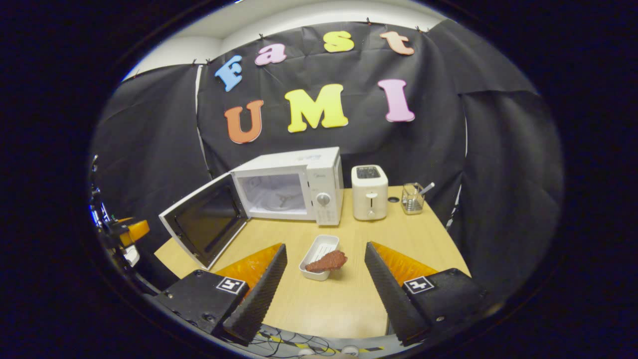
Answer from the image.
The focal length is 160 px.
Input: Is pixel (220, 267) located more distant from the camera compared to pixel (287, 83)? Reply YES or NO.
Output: NO
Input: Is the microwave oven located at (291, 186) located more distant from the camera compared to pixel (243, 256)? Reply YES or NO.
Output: YES
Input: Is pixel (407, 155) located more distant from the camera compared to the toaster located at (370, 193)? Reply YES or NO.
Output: YES
